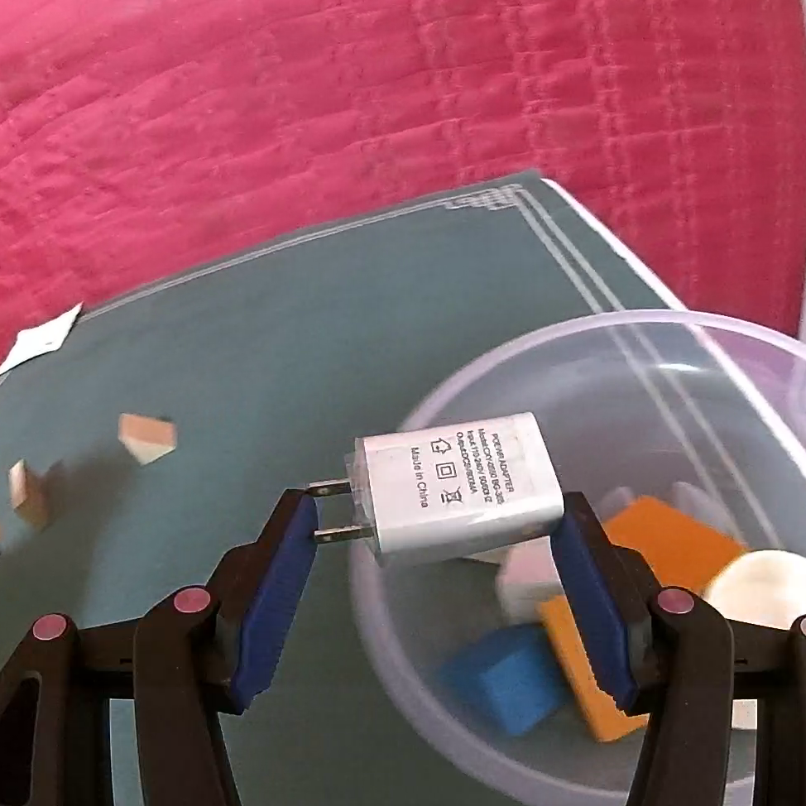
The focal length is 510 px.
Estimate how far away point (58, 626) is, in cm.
6.0
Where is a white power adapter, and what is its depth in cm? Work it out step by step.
Pixel: (458, 498)
Endpoints: (357, 506), (556, 476)
Apparent span = sqrt((556 - 357)**2 + (506 - 476)**2) = 201 px
Real span ~ 4.5 cm
Distance = focal length * real span / apparent span = 510 * 4.5 / 201 = 11.4 cm
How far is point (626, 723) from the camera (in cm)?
12.5
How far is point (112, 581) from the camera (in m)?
0.224
